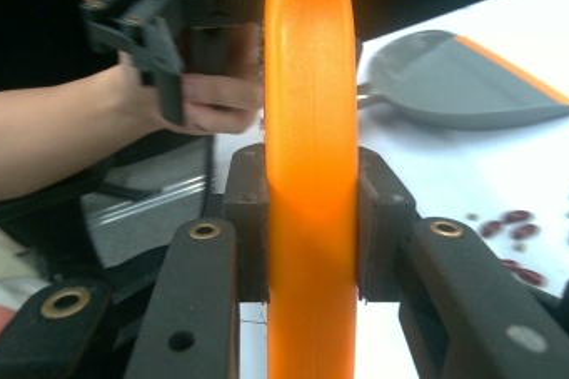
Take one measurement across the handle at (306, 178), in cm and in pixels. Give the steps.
Real size ~ 2.1 cm
Edges: (267, 178), (357, 178)
Size in pixels = 357 - 267 = 90 px
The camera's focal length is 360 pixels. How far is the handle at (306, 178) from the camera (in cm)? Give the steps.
Depth = focal length * real size / size in pixels = 360 * 2.1 / 90 = 8.4 cm
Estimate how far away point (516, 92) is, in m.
0.336
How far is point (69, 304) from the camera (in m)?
0.060
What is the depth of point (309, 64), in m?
0.074
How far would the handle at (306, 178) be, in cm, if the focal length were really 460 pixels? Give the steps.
Depth = focal length * real size / size in pixels = 460 * 2.1 / 90 = 10.7 cm
